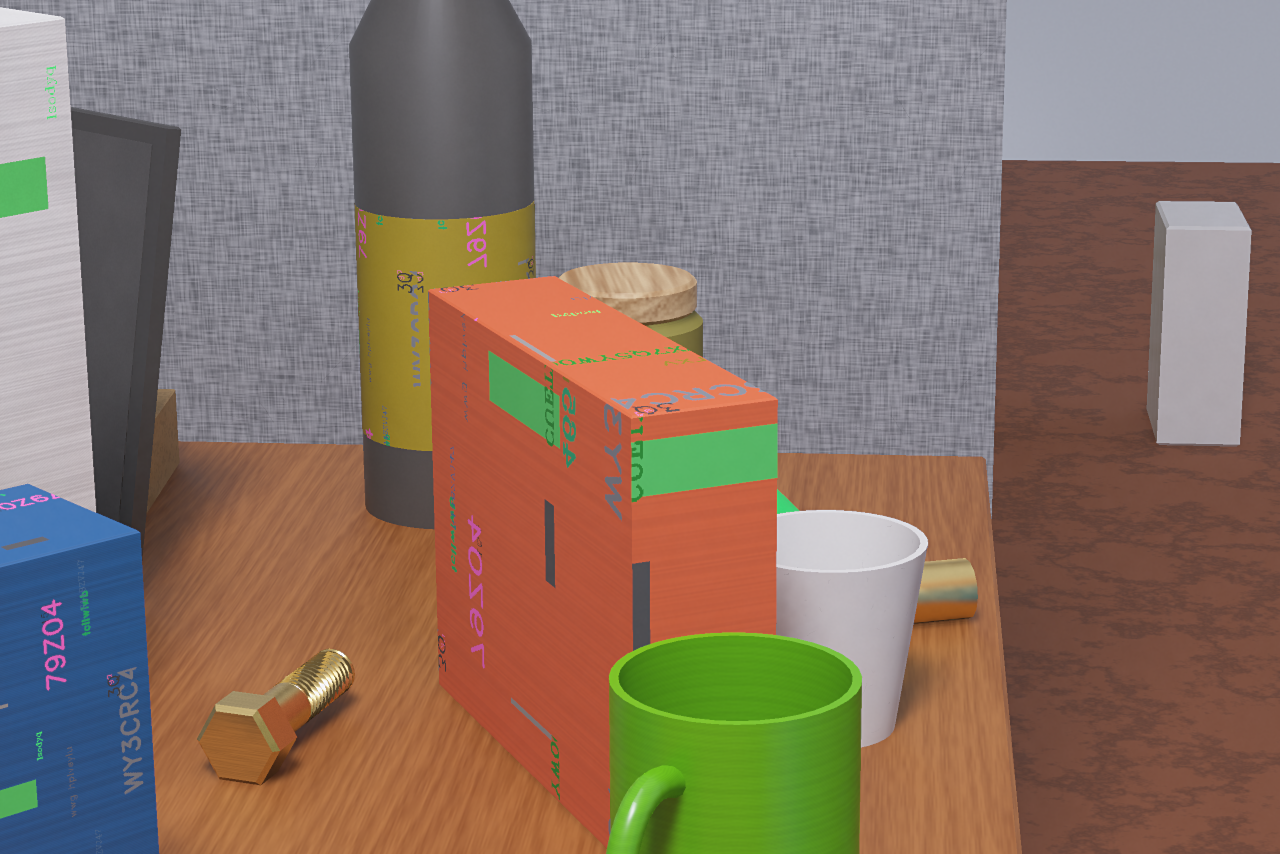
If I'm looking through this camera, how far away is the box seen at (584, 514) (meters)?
It's about 1.01 meters away.
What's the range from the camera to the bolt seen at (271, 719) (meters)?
1.09 meters from the camera.
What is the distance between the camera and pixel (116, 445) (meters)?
It's about 1.29 meters away.
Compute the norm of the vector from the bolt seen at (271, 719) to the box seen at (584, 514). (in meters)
That's roughly 0.16 meters.
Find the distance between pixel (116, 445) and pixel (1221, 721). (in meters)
Roughly 1.76 meters in a straight line.
